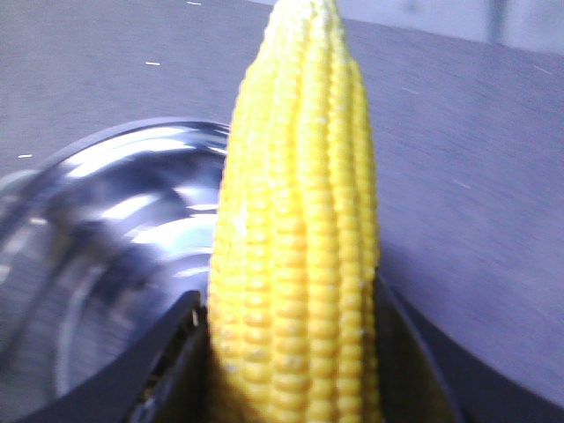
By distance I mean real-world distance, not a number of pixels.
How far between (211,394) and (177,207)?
26.9 cm

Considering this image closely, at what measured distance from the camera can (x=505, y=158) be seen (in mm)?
394

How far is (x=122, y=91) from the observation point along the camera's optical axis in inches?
22.58

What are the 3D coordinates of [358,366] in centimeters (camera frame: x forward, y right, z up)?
(7.7, 1.4, -2.9)

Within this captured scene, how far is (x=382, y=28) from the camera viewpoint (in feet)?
1.78

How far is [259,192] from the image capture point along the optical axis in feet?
0.32

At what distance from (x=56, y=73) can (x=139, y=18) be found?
151 millimetres

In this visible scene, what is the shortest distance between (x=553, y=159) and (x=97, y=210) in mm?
380

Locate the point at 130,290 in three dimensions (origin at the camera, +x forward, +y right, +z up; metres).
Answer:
(0.323, -0.110, -0.066)

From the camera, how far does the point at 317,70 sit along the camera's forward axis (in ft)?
0.36

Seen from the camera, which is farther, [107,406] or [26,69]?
[26,69]

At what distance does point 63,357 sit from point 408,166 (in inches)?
12.66

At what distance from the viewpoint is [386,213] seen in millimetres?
384

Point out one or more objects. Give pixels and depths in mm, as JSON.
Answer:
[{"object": "corn cob", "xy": [300, 229], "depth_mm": 92}]

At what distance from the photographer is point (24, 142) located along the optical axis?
54.8 cm

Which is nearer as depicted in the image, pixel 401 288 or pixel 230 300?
pixel 230 300

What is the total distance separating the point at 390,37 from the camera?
529 mm

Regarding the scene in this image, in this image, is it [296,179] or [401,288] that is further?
[401,288]
